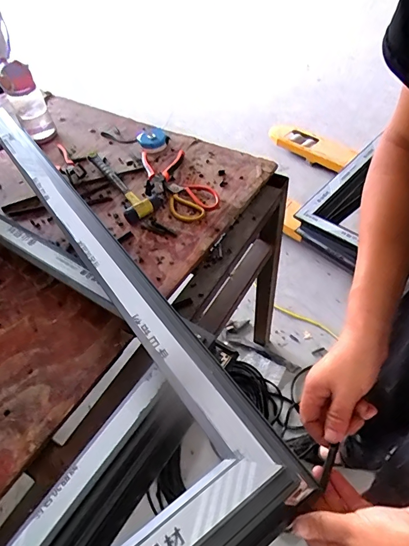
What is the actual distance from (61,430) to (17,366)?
12.8cm

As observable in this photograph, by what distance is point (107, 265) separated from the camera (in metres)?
0.513

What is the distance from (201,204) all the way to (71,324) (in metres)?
0.357

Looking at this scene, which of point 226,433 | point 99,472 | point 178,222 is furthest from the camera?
point 178,222

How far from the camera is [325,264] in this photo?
1.606 meters

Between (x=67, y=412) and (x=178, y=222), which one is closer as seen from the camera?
(x=67, y=412)

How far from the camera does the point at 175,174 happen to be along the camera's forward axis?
2.860 ft

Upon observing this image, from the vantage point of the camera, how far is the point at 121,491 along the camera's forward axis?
0.452 meters

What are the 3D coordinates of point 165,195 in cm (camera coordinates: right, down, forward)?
(-8.4, -16.5, 81.8)

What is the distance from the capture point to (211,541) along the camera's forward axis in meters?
0.312

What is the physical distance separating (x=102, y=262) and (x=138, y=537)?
12.36 inches

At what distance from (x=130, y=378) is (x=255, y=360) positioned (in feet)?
2.700

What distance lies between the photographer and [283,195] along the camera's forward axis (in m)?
0.860

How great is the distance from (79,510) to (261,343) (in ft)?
3.389

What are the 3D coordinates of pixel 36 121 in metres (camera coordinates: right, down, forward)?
(-0.425, -0.382, 0.970)

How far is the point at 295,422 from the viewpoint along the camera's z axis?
1206 mm

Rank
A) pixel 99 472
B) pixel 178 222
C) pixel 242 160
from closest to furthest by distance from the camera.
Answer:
1. pixel 99 472
2. pixel 178 222
3. pixel 242 160

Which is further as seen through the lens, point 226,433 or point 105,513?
point 105,513

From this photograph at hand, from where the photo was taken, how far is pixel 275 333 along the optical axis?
142.0 centimetres

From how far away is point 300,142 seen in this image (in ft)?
6.833

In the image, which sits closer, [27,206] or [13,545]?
[13,545]

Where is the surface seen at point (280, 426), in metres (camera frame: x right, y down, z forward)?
(0.239, 0.482, 1.210)

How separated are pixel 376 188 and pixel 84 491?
1.494 ft
